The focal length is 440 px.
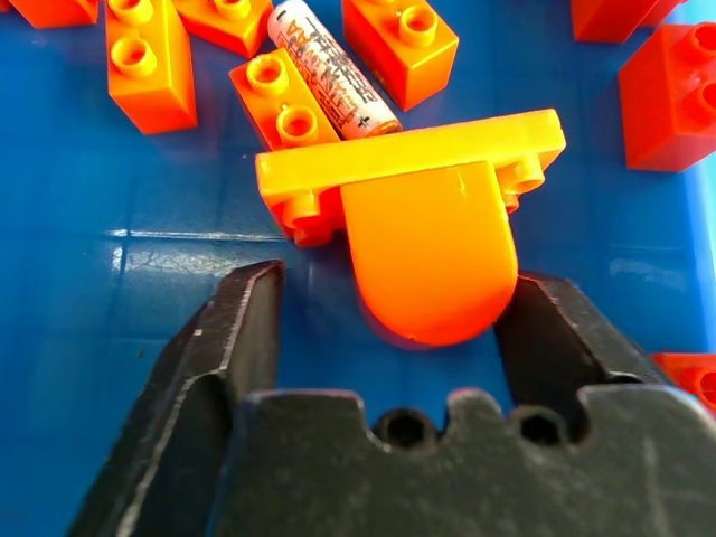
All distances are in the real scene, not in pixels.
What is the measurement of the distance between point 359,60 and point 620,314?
0.094 metres

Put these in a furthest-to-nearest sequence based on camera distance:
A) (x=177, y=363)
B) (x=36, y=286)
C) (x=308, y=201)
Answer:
1. (x=36, y=286)
2. (x=308, y=201)
3. (x=177, y=363)

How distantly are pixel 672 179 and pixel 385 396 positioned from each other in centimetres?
9.2

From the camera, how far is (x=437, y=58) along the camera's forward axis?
0.106 m

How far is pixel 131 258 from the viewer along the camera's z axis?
0.355 feet

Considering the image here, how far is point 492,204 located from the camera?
0.271 feet

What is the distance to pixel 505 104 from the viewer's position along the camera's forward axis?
11.8 centimetres

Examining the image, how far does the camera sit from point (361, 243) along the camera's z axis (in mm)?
82

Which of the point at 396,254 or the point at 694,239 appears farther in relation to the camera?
the point at 694,239

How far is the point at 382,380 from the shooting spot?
0.331 feet

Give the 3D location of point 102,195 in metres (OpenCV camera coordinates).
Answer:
(-0.064, -0.019, 0.112)

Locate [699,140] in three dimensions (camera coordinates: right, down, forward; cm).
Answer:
(7.9, -2.9, 9.9)

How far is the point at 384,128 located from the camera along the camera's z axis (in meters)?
0.104

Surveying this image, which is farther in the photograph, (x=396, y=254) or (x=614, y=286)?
(x=614, y=286)

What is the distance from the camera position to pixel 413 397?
0.328 feet

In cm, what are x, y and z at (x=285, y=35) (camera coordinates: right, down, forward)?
(-1.7, -6.0, 11.2)

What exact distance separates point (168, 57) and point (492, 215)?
0.082m

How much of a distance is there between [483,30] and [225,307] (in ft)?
0.346

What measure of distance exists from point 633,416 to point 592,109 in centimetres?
9.1

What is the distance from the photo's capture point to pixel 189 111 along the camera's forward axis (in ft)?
0.367

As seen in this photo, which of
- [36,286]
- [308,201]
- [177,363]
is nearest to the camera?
[177,363]

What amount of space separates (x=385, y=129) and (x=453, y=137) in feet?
0.076
